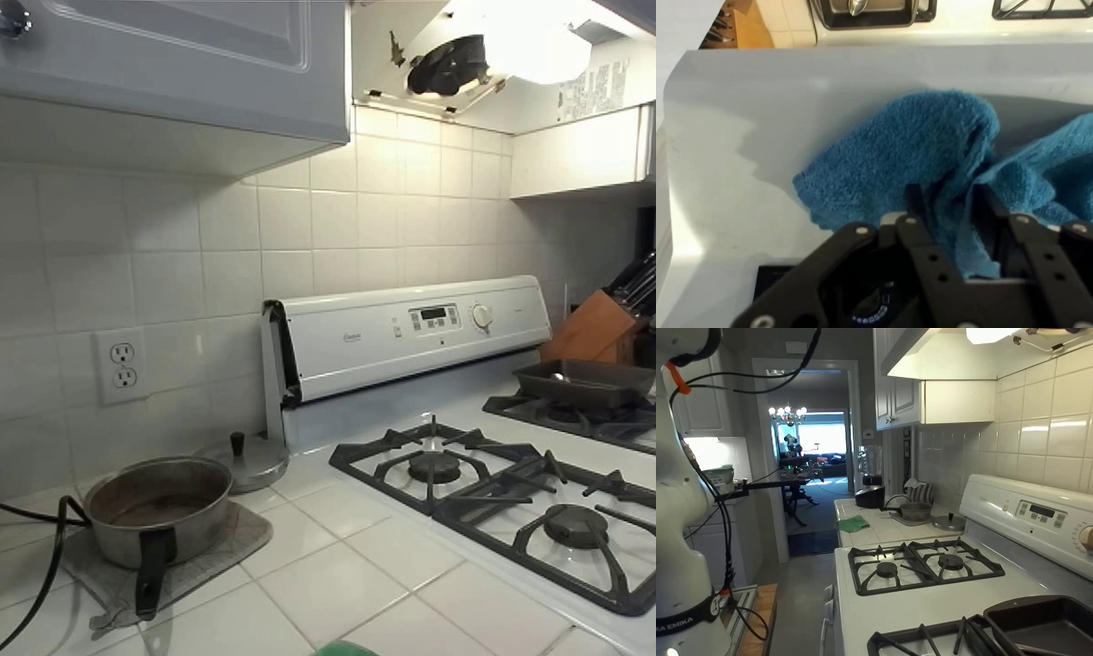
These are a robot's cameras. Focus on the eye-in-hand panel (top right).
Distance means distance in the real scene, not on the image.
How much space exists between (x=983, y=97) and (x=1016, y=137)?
0.039m

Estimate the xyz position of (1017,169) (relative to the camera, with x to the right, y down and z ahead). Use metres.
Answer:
(0.071, 0.003, 0.163)

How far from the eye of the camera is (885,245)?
119 mm

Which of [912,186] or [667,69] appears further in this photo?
[667,69]

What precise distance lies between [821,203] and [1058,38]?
0.933 metres

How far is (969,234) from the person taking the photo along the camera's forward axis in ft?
0.528

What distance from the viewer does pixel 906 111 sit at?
17.5cm

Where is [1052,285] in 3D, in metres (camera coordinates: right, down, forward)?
(0.045, 0.031, 0.083)

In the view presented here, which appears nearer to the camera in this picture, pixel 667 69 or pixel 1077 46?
pixel 1077 46

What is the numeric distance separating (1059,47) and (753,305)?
22.7cm

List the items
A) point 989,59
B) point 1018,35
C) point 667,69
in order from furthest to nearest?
point 1018,35
point 667,69
point 989,59

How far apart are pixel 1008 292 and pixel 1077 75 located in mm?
163

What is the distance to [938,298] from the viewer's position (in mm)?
79

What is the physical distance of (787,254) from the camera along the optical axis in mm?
290

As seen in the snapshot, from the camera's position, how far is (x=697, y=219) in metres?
0.272

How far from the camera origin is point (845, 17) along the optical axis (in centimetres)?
81.0

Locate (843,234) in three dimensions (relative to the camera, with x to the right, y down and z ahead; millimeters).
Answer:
(-11, 25, 118)

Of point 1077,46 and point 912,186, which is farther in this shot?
point 1077,46

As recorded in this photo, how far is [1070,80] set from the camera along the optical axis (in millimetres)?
197

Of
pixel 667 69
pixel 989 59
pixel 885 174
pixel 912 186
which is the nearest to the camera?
pixel 912 186

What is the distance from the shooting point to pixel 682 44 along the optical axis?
1.584ft

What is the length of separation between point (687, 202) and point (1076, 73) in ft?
0.937

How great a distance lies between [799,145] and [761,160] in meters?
0.030
